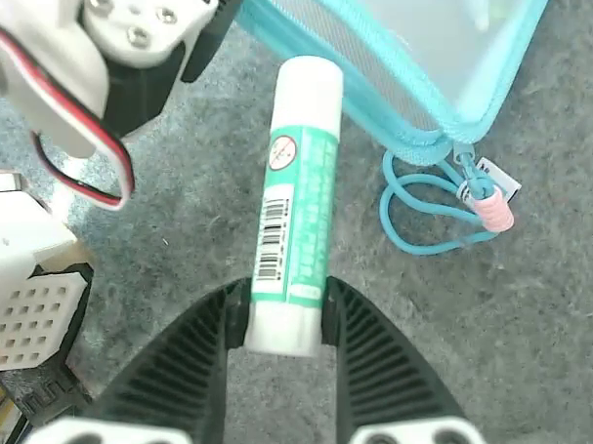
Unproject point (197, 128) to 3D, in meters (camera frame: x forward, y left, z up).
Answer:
(0.270, 0.060, 0.057)

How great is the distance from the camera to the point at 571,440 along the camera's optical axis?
287 millimetres

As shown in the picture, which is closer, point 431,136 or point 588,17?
point 431,136

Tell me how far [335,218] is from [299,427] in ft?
0.453

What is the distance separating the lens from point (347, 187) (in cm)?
27.2

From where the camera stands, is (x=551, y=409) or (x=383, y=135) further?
(x=551, y=409)

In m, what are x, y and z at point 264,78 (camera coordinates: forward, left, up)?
(0.267, 0.019, 0.086)

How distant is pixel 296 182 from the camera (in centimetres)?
13.3

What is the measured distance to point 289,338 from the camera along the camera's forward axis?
0.125 meters

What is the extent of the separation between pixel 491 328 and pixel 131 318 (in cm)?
22.9

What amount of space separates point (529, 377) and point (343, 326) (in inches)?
9.16

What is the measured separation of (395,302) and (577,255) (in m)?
0.121

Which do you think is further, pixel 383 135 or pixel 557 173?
pixel 557 173

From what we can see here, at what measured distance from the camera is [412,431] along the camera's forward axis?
0.077 m

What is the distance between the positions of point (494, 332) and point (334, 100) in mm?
209

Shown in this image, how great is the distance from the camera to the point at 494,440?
0.287 meters

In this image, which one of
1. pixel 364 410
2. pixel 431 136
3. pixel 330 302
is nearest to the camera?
pixel 364 410

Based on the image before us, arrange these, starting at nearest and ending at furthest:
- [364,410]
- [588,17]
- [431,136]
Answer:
[364,410]
[431,136]
[588,17]

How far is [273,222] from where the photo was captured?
0.134 m

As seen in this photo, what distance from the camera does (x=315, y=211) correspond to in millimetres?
133

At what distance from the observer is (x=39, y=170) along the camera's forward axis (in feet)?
0.899

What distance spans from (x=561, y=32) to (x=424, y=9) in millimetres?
86

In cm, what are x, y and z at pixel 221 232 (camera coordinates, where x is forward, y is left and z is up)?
(27.4, 4.7, -0.7)
